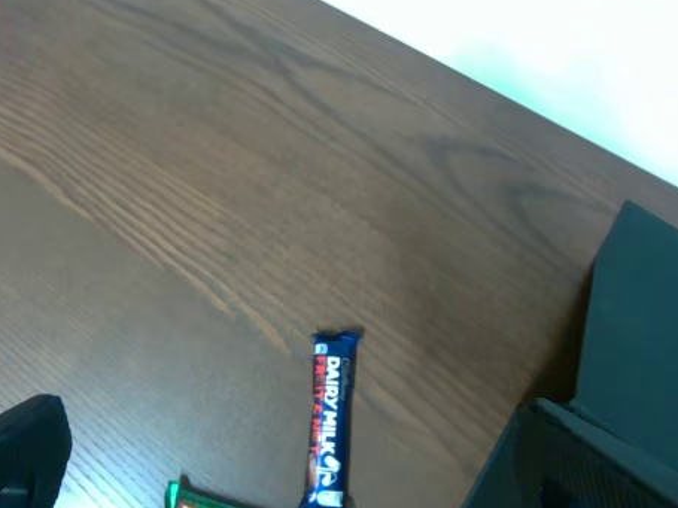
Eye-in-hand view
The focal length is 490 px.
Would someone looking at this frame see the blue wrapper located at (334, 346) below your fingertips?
No.
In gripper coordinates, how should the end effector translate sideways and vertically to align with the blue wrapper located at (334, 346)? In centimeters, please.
The alignment correction needed for the blue wrapper located at (334, 346) in the gripper frame is 3.9 centimeters to the right and 17.0 centimeters down.
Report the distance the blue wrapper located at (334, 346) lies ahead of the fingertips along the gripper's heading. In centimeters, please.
It's 24.9 centimeters.
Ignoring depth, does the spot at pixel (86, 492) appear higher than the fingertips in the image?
No.
